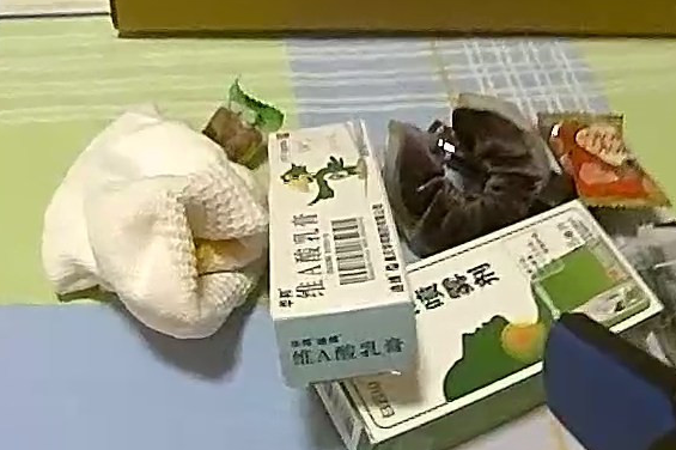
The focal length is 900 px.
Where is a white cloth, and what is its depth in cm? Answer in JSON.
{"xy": [151, 235], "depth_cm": 28.1}
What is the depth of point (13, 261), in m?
0.334
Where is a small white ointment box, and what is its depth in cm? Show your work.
Location: (336, 265)
Edges: (272, 270), (400, 251)
Span in the image = √((400 - 272)² + (270 - 251)²) = 129 px
Actual span ≈ 3.8 cm
Distance = focal length · actual span / span in the image = 900 · 3.8 / 129 = 26.5 cm
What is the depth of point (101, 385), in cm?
29.6
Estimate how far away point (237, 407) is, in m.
0.291
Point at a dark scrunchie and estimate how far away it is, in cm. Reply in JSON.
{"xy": [468, 175], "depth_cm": 33.4}
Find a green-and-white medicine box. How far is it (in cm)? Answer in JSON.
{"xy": [474, 348], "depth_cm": 27.3}
